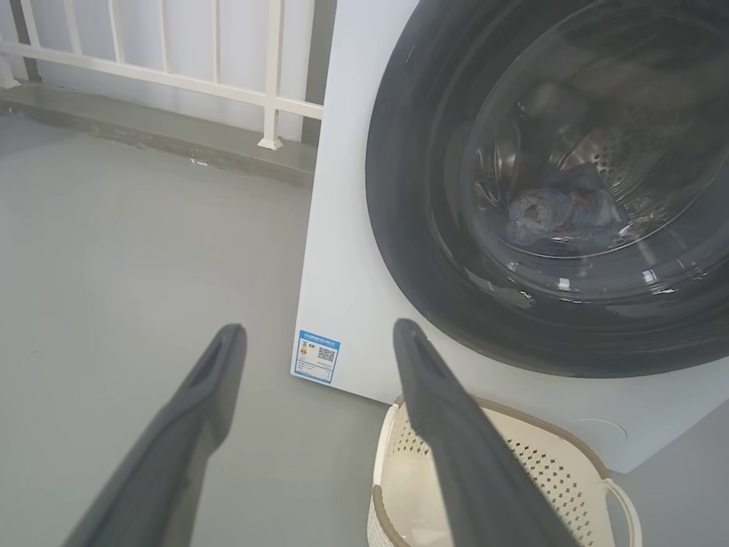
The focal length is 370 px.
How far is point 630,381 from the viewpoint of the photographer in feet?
1.606

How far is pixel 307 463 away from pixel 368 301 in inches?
9.91

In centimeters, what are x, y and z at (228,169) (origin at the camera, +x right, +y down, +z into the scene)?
(-44.8, -34.2, 117.3)

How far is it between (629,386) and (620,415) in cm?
6.2

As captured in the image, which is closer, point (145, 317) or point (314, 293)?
point (314, 293)

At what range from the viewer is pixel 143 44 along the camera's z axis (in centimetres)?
101.1

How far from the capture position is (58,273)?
0.705 m

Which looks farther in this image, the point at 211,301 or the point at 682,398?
the point at 211,301

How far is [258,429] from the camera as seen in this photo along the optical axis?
548 mm

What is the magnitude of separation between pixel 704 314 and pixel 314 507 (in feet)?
1.625

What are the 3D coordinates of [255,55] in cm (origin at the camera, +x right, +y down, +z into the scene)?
(-30.2, -61.2, 98.4)

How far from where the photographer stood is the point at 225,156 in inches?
44.18

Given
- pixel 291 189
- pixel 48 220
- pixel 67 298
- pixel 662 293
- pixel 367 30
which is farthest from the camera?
pixel 291 189

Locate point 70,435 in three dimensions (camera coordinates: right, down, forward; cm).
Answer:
(-41.4, 23.1, 47.8)

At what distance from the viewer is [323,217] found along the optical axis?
1.426ft

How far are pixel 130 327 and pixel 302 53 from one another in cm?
82.4

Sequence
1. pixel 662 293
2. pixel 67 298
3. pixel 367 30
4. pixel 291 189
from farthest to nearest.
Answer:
pixel 291 189 > pixel 67 298 > pixel 662 293 > pixel 367 30

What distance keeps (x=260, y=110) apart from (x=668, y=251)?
109.1 centimetres

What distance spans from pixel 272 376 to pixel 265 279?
0.252 meters

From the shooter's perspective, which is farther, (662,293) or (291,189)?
(291,189)

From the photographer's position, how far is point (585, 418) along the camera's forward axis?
54.4 cm

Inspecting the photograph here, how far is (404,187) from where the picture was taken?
0.371 m

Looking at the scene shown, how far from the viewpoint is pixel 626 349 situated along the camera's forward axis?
1.343 feet
